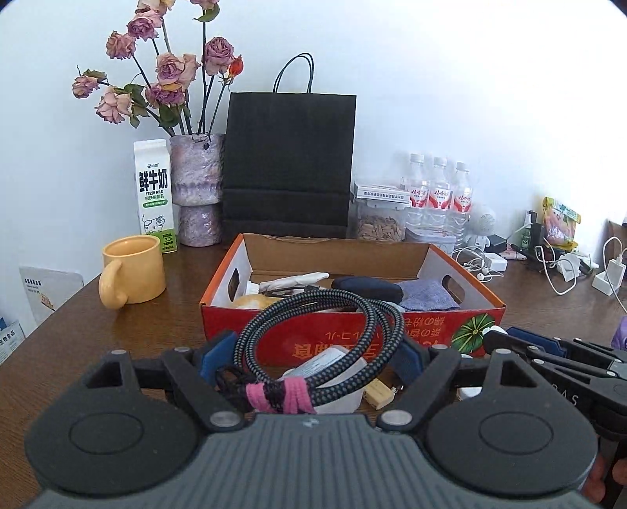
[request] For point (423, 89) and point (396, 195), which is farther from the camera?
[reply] point (423, 89)
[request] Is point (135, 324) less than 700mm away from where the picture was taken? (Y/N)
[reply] Y
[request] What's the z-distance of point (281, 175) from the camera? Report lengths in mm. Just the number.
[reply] 557
